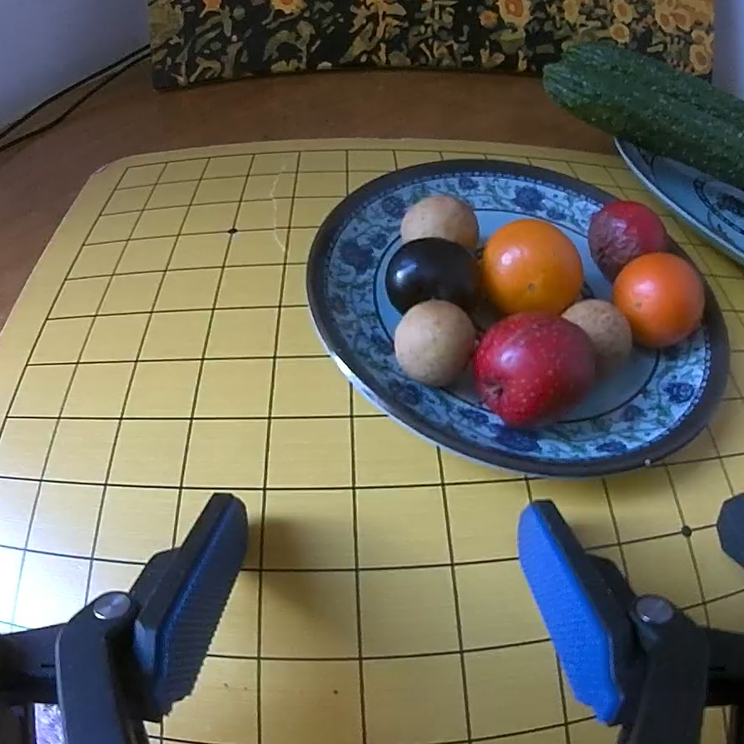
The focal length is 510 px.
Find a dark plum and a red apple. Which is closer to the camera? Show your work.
Dark plum: pixel (431, 276), depth ≈ 14.4 cm
Red apple: pixel (533, 369), depth ≈ 11.8 cm
Comparison: 11.8 < 14.4
Answer: red apple
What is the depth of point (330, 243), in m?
0.17
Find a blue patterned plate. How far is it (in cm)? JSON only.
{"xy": [693, 405], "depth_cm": 13.5}
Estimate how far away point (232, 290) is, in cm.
17.5
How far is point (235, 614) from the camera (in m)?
0.11
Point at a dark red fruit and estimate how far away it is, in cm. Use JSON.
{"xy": [627, 228], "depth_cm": 15.8}
